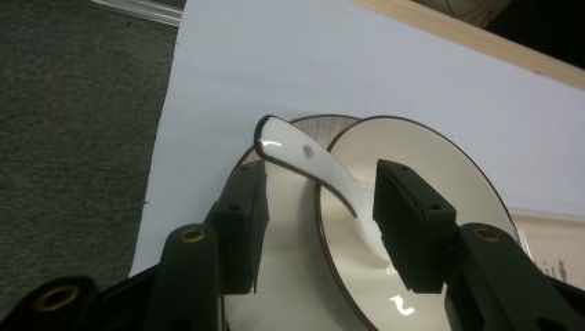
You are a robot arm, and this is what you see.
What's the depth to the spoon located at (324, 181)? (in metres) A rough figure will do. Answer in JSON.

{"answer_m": 0.11}

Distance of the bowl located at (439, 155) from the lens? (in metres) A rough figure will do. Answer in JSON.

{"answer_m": 0.17}

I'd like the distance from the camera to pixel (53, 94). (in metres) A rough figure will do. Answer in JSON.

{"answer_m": 0.78}

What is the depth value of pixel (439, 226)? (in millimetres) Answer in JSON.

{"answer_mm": 70}

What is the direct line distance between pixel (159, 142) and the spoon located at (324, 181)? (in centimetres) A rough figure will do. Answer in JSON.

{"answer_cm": 12}

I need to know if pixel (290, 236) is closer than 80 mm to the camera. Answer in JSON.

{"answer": false}

